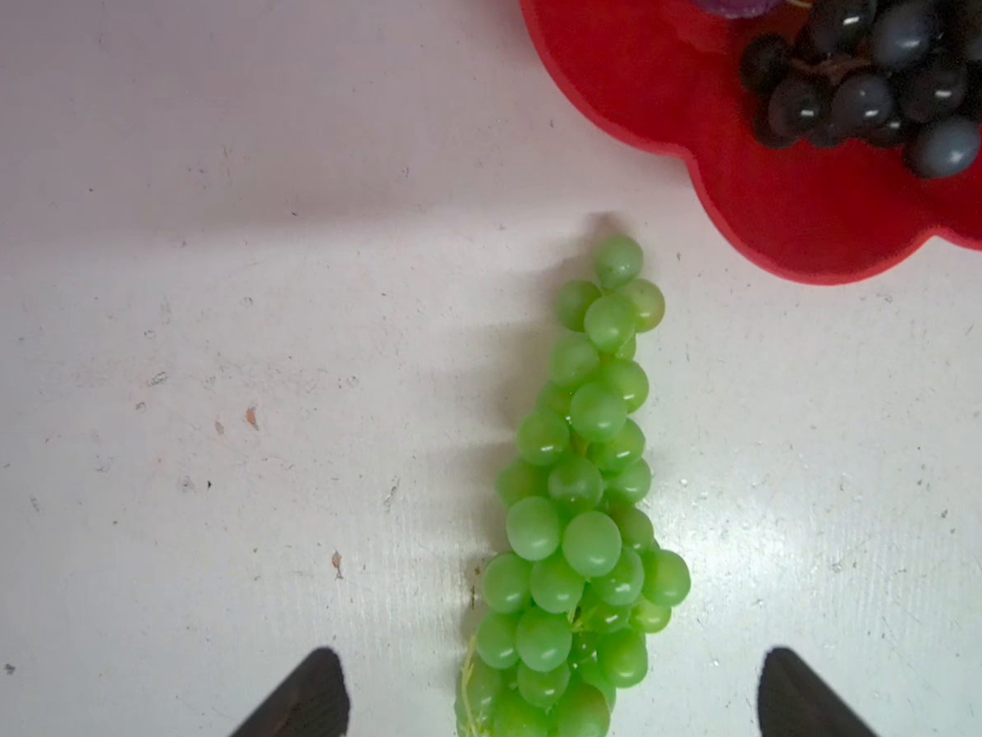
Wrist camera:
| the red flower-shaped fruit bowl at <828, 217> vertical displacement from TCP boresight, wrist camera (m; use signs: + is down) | -0.047 |
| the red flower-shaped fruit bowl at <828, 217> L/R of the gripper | right |
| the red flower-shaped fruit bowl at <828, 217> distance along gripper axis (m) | 0.130 |
